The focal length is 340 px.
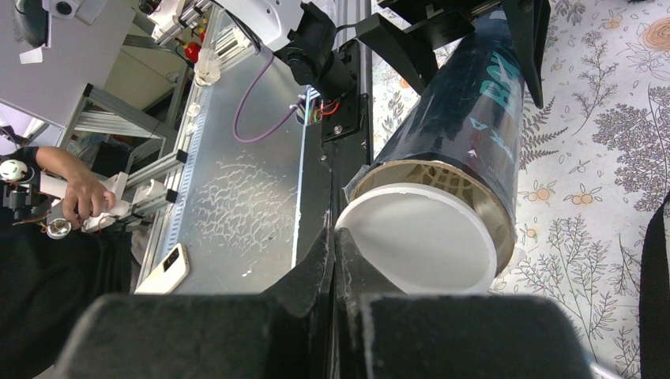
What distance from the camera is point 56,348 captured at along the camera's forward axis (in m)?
0.79

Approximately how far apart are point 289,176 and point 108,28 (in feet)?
7.63

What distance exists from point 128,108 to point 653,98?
2535 mm

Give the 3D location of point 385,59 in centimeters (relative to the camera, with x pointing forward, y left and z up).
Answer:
(26.3, -3.7, 10.3)

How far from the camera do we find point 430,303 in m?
0.03

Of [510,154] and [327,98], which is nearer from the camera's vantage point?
[510,154]

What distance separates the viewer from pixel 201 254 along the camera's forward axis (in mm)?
647

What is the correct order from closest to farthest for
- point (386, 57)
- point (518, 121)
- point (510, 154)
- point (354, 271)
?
point (354, 271) < point (510, 154) < point (518, 121) < point (386, 57)

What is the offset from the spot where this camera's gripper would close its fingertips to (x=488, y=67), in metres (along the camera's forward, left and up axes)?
(0.061, -0.094, 0.096)

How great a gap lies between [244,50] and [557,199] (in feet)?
2.63

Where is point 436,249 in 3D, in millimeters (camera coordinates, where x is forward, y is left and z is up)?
(131, -38, -22)

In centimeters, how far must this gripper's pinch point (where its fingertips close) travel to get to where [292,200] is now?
41.2

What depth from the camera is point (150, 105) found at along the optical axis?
287.5 centimetres

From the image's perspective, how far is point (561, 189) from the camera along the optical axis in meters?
0.34

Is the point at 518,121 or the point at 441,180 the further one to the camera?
the point at 518,121

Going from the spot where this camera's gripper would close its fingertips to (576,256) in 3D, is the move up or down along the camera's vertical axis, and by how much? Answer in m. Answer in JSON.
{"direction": "down", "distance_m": 0.039}

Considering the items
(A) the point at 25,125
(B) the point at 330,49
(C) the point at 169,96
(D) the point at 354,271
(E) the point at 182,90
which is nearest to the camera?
(D) the point at 354,271

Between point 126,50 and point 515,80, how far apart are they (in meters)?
3.15

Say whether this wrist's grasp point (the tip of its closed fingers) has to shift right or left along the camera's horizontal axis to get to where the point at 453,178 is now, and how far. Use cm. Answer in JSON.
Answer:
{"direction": "right", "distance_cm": 4.5}

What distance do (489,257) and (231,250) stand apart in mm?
539

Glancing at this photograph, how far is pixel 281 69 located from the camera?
2.402 feet

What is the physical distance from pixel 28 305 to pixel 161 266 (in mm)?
348

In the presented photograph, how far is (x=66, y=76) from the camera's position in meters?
1.90

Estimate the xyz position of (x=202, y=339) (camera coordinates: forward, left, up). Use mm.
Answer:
(32, 13, -14)

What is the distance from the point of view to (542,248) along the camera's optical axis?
0.33 metres

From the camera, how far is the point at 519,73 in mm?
233

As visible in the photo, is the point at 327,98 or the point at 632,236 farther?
the point at 327,98
